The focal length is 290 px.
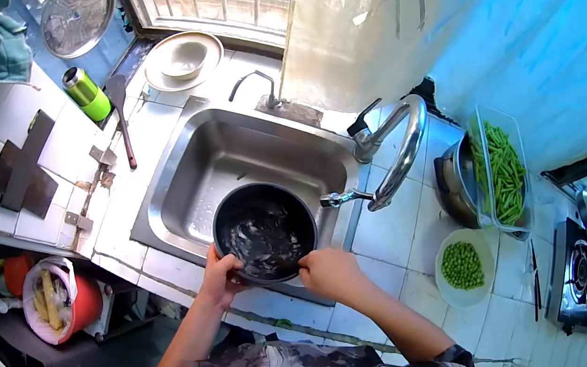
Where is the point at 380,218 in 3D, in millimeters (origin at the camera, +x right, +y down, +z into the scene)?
(210, 81, 672)

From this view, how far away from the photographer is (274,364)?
322 millimetres

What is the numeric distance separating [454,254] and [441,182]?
184 mm

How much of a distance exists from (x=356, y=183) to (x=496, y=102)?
1.381 feet

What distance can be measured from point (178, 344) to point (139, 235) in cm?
33.0

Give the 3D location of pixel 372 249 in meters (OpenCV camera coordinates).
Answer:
(0.186, 0.151, 0.646)

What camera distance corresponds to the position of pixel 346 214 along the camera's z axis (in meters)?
0.67

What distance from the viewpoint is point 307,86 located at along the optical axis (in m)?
0.61

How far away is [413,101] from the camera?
38.7 centimetres

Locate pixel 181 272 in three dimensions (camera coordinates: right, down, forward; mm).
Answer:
(-252, 196, 590)

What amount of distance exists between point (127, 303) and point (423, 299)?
1.00m

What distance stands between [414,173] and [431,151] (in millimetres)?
101

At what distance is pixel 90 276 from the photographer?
2.126 ft

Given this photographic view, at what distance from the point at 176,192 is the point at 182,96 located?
0.26m

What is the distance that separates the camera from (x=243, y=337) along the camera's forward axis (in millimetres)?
594

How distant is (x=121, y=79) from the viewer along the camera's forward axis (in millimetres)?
704

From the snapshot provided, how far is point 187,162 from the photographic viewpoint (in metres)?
0.72

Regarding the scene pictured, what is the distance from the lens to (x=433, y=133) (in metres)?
0.77
